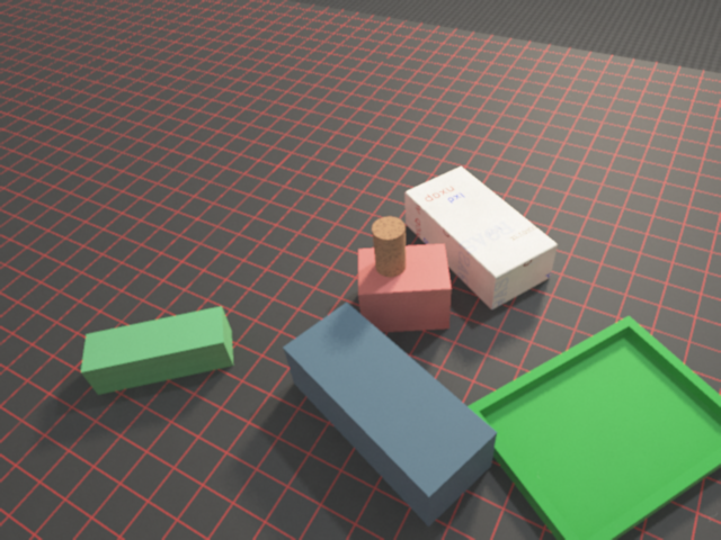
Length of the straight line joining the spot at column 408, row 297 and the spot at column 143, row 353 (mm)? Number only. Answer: 181
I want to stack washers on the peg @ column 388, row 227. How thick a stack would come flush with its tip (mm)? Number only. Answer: 36
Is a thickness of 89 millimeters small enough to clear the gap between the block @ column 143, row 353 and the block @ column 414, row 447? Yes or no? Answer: No
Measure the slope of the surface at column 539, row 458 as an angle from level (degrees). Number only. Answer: 0
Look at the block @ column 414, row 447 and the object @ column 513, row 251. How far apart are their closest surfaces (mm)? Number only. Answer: 90
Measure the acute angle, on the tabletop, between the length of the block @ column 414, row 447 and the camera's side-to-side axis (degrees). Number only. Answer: 49
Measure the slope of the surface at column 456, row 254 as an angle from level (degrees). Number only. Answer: 90
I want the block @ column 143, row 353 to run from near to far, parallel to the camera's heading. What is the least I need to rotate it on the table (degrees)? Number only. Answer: 83
